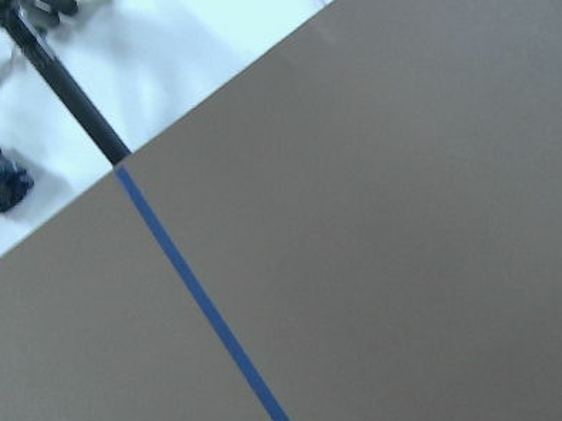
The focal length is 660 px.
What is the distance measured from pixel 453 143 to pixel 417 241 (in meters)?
0.084

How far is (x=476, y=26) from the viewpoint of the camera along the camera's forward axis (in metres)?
0.533

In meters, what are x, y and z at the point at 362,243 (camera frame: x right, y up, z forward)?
(0.061, -0.024, 0.487)

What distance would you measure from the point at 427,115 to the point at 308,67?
115 mm

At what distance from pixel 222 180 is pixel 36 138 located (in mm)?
307

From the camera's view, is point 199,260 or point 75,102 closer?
point 199,260

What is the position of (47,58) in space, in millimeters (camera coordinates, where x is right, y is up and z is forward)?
(-213, 139, 636)

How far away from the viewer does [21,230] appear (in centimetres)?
70.0

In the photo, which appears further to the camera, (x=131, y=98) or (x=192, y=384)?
(x=131, y=98)

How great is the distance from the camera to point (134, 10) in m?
0.806

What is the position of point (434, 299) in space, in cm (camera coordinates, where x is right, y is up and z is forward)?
(10.8, -6.3, 45.3)

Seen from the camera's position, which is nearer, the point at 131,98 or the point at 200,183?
the point at 200,183

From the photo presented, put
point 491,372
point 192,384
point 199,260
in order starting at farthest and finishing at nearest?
point 199,260 > point 192,384 > point 491,372

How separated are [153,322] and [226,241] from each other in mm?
82

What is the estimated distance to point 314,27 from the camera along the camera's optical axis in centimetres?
58.0

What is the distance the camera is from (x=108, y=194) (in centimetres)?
57.2

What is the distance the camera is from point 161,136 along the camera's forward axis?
22.86 inches

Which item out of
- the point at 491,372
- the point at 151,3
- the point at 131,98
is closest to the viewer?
the point at 491,372

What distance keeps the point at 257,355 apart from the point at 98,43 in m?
0.482

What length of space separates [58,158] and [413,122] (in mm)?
404

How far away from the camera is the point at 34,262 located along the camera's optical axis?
56.6 centimetres

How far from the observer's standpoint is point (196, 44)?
759 mm

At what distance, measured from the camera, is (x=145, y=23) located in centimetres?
79.3
